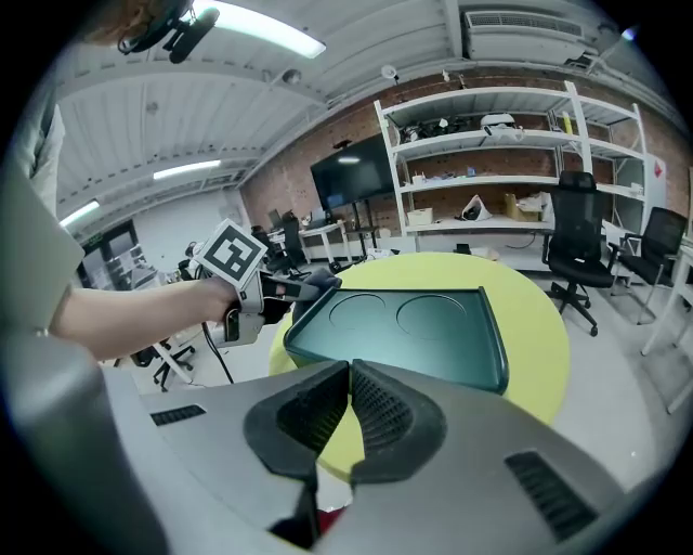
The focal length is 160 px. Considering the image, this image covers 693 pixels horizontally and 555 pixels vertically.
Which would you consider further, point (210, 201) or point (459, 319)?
point (210, 201)

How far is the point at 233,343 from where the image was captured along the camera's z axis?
0.20m

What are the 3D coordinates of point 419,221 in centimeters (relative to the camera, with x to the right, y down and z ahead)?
(75.9, -65.6, 167.2)

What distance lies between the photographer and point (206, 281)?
0.18m

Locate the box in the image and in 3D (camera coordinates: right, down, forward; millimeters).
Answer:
(406, 325), at (68, 54, 189)

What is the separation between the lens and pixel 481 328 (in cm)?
14.9

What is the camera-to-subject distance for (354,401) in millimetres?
96

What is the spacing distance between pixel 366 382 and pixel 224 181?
5.82m

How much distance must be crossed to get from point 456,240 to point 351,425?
253.0 centimetres

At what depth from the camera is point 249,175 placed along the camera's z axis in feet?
11.32

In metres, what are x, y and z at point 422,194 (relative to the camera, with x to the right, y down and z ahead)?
(1.000, -1.202, 2.016)

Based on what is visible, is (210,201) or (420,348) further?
(210,201)

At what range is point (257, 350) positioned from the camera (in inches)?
67.90

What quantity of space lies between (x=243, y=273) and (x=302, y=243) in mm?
3737

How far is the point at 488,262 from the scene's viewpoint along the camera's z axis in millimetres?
404

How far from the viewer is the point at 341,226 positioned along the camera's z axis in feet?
8.84

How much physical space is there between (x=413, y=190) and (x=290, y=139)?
2.61 m

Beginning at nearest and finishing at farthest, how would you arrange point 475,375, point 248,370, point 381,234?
point 475,375 < point 248,370 < point 381,234
